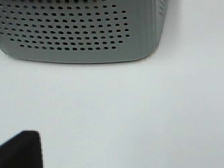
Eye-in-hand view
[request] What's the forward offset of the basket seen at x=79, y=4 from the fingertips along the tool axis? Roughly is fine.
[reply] Still 28 cm.
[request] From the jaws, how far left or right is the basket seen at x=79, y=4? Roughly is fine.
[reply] Estimate: 9 cm to the left.
